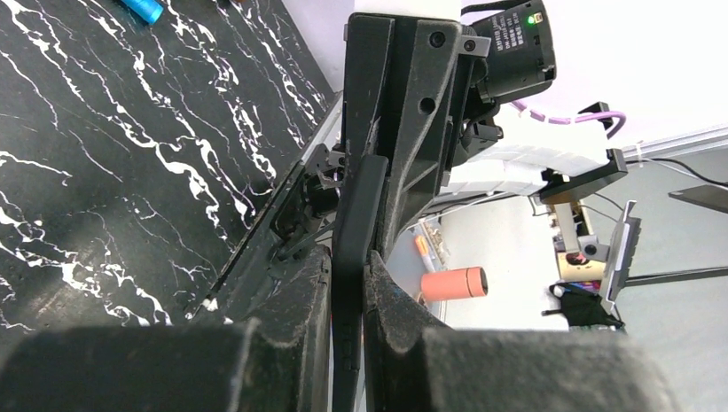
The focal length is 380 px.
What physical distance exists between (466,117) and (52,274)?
1.096 ft

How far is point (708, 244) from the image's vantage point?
7.466 ft

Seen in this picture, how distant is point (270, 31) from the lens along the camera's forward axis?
570mm

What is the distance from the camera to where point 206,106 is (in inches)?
16.74

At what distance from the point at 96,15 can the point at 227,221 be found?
0.224m

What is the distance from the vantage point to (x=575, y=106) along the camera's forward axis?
0.690 meters

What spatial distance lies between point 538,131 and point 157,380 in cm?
43.1

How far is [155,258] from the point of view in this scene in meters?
0.333

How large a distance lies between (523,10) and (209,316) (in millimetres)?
369

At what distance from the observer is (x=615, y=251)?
2.195 ft

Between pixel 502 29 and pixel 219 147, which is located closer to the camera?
pixel 502 29

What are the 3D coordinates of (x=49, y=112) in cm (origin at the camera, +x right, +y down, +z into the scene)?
(-24.1, -7.1, 28.3)

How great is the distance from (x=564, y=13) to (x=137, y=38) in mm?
586

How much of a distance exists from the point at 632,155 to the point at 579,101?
13.1 cm

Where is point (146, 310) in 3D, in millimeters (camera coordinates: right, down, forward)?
(-183, 88, 315)

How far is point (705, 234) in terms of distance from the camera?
229.6cm

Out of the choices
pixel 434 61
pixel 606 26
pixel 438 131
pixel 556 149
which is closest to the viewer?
pixel 434 61

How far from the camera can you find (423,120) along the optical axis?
187 millimetres

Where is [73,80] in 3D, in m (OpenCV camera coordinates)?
(-0.238, -0.103, 0.303)

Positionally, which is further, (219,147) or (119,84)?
(219,147)

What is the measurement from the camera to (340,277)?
0.404 feet

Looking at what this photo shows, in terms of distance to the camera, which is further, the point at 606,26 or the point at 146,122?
the point at 606,26

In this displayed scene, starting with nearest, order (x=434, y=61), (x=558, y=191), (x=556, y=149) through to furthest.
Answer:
(x=434, y=61), (x=556, y=149), (x=558, y=191)
